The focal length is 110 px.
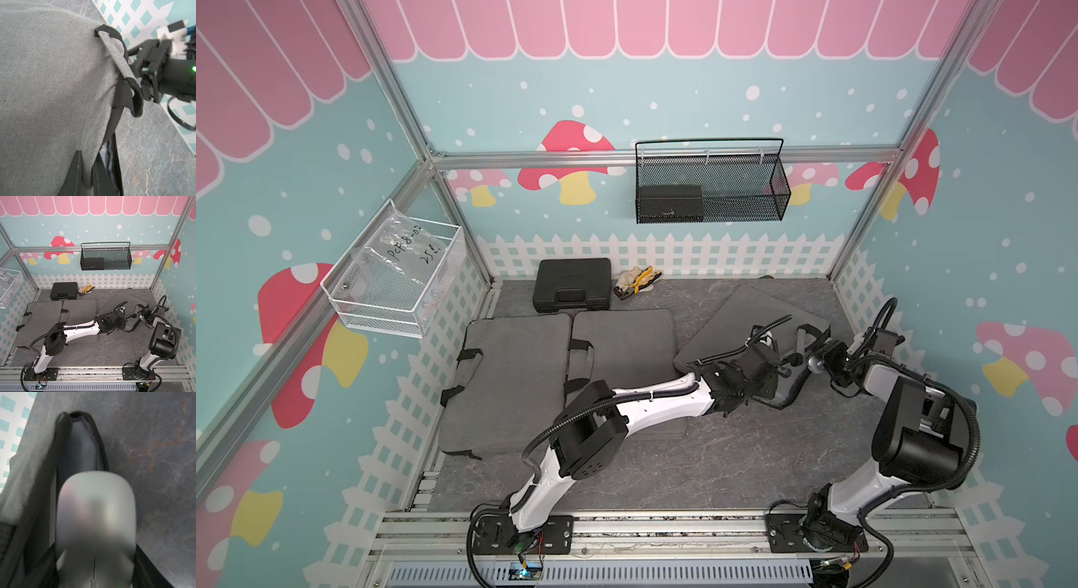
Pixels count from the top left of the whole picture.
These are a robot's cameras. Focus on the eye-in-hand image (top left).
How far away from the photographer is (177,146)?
348mm

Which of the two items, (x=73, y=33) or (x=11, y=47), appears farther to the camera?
(x=73, y=33)

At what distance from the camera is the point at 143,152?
11.24 inches

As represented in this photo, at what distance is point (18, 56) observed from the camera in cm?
16.8

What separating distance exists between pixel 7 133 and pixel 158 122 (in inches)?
14.45

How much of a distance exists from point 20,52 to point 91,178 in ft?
0.661

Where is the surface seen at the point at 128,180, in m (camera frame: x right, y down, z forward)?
(0.062, 0.161, 0.241)

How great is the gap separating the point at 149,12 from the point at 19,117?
442 mm

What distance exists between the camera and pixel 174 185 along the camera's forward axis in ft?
0.959

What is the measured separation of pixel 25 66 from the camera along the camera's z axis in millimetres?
165

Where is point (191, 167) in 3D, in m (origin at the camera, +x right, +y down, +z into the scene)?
(0.260, 0.182, 0.344)

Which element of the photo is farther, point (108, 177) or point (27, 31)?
point (27, 31)

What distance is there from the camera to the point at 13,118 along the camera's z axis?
0.457 ft

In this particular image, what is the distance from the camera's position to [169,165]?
1.011 ft

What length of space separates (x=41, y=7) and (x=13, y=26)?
8.6 cm

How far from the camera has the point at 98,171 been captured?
2.86 inches
